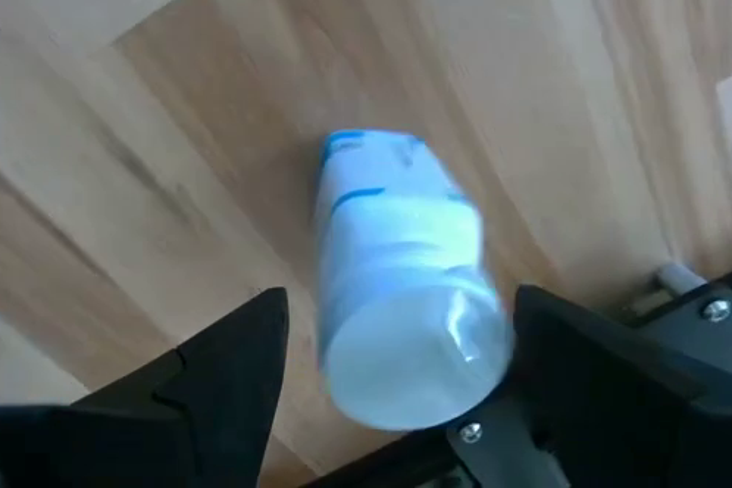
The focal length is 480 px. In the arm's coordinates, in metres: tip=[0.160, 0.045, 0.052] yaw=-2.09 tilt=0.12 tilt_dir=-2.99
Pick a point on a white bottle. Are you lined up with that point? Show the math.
White bottle: at (415, 325)
Spot straight below the gripper: (410, 306)
Offset right in the picture ≈ -0.002 m
Offset up in the picture ≈ 0.005 m (measured parallel to the ground, though from here the point appears below the landing spot)
Picture right, in the arm's axes = (cos(yaw), sin(yaw)) = (cos(-2.09), sin(-2.09)) = (-0.496, -0.868)
Picture up, in the arm's axes = (-sin(yaw), cos(yaw)) = (0.868, -0.496)
Move = offset right × picture right + offset up × picture up = -0.002 × (-0.496, -0.868) + 0.005 × (0.868, -0.496) = (0.005, -0.001) m
New position = tip + move = (0.160, 0.045) + (0.005, -0.001) = (0.165, 0.044) m
Distance to move = √(0.005² + (-0.001)²) = 0.005 m
Lined up (within 0.02 m)? 0.005 < 0.02, so yes
